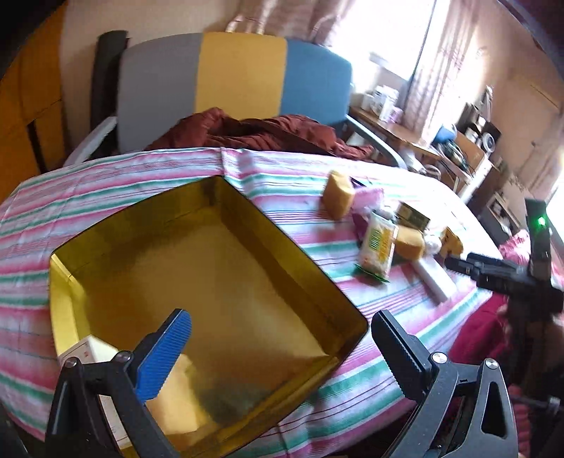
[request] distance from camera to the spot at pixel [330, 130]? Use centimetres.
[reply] ~61.5 centimetres
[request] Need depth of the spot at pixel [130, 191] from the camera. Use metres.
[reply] ~0.314 metres
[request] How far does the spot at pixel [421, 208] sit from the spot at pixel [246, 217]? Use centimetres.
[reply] ~47.1 centimetres
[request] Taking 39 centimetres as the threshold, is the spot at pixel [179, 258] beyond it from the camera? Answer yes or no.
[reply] no
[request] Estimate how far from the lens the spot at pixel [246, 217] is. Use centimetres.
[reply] ~28.3 centimetres
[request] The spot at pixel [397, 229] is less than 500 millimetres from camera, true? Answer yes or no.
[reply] yes
